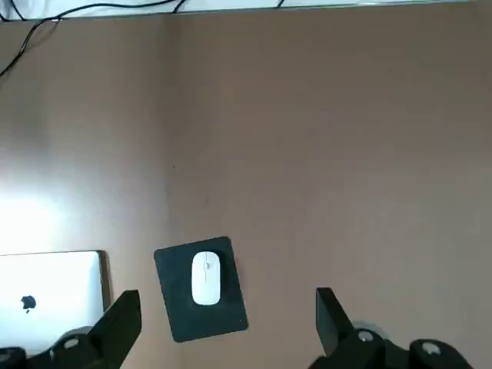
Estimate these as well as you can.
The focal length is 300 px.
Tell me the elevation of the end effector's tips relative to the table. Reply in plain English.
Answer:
To bring its tips level with the table, the hand must descend 45.5 centimeters.
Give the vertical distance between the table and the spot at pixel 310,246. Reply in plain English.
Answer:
Measured up from the table, the spot at pixel 310,246 is at 0.0 centimeters.
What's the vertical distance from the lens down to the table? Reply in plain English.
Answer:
The camera is 60.6 centimeters above the table.
